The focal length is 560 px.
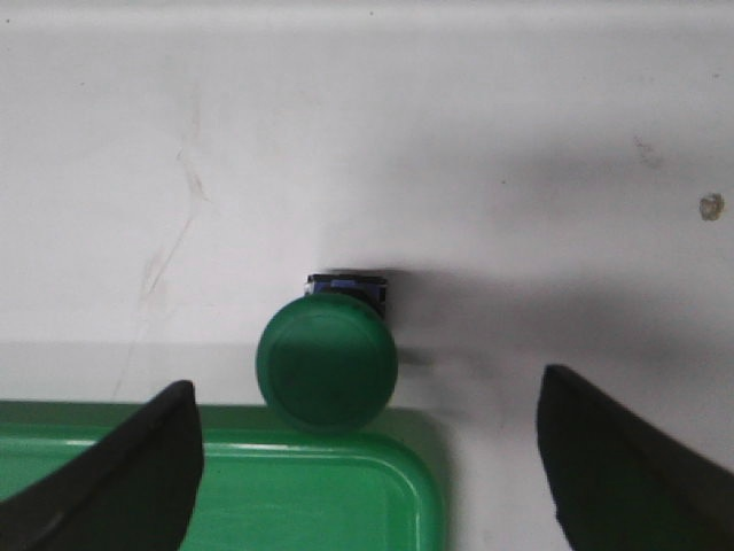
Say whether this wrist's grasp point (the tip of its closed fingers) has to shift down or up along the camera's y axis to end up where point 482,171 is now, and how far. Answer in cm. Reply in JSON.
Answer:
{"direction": "up", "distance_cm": 6.7}

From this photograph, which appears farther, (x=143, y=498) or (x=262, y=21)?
(x=262, y=21)

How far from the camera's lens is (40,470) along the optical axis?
23.1cm

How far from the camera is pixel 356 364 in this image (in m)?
0.150

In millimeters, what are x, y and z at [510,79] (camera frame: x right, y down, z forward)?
(57, -71, 220)

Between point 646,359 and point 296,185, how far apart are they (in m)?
0.153

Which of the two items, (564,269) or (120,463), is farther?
(564,269)

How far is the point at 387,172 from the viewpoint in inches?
8.81

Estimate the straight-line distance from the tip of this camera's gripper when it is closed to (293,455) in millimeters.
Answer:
99

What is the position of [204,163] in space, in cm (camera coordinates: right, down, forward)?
(-6.4, -4.0, 22.8)

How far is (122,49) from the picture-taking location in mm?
227

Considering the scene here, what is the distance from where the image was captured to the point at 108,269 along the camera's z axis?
231mm

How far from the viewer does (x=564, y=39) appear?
0.715 feet

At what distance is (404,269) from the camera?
0.225 metres

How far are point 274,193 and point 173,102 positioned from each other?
0.054 meters

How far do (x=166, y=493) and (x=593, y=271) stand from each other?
0.179 meters

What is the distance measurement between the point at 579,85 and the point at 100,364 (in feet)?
0.720

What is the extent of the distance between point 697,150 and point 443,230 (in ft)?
0.329

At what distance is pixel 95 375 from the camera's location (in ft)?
0.759

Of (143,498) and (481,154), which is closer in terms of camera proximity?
(143,498)

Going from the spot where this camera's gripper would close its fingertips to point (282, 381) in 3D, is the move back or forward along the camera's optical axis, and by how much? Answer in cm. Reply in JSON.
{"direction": "forward", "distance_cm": 3.4}

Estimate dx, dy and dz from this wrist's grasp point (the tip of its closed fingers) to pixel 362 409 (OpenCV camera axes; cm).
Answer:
(-0.3, 0.7, 3.3)

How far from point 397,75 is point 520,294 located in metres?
0.099

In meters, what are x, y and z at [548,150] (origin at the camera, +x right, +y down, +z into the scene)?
(0.072, -0.043, 0.220)

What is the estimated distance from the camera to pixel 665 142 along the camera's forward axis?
0.218m
